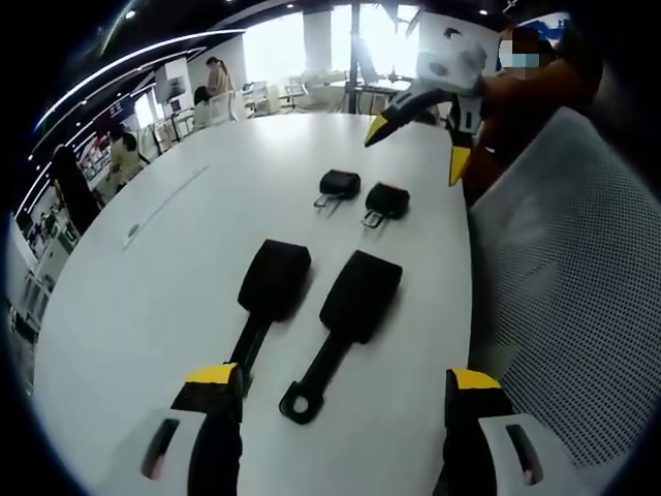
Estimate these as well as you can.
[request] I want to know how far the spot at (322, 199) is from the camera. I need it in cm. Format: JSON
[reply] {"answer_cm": 28.1}
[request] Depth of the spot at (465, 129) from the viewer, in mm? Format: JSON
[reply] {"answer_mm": 189}
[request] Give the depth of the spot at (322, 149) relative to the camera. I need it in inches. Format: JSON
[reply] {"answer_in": 15.3}
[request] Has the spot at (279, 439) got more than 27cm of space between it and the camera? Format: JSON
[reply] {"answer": false}
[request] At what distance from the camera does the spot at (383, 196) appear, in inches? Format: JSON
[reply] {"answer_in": 10.1}
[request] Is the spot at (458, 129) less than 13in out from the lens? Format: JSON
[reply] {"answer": true}
